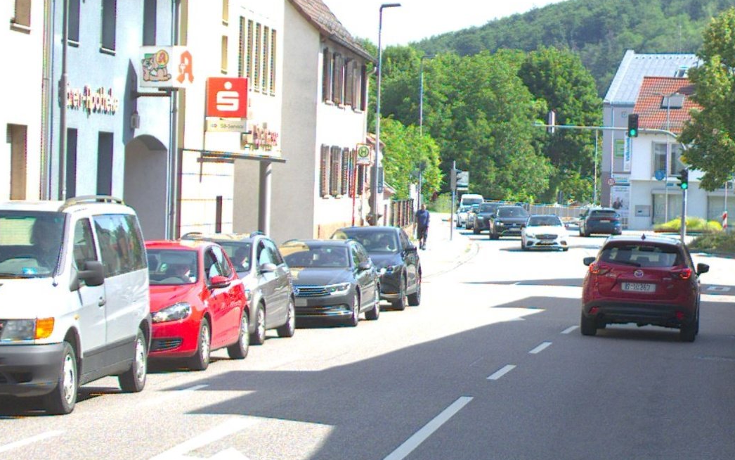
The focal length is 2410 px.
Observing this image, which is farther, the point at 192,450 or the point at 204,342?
the point at 204,342

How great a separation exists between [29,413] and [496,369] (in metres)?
9.12

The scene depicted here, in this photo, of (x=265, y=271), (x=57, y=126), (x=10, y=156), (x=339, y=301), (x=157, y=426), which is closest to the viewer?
(x=157, y=426)

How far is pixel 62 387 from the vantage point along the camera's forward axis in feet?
67.1

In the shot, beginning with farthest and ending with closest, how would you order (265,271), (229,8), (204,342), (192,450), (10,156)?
(229,8), (10,156), (265,271), (204,342), (192,450)

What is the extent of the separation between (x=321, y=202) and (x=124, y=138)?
1713 centimetres

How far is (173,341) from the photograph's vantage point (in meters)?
22.6

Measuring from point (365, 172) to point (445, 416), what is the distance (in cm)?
4455

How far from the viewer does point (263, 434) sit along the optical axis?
18.7 m

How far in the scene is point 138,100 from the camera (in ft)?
135

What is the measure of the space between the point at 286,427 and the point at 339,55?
1812 inches

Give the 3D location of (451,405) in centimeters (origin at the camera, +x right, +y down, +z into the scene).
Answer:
(79, 164, 2261)

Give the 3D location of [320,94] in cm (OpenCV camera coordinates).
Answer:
(-108, -310, 5581)

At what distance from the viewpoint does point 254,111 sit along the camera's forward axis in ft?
159

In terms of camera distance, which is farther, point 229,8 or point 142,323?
point 229,8

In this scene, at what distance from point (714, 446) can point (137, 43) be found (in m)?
20.6

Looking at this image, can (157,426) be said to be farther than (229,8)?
No

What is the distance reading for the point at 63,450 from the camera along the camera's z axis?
1710 centimetres

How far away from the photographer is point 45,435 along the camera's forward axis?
18298 millimetres

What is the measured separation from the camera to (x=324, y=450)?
17.7 metres

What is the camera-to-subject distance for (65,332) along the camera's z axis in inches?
797

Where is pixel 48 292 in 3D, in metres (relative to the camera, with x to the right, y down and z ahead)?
(-2.66, 0.52, 20.22)

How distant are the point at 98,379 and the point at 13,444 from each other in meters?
3.30
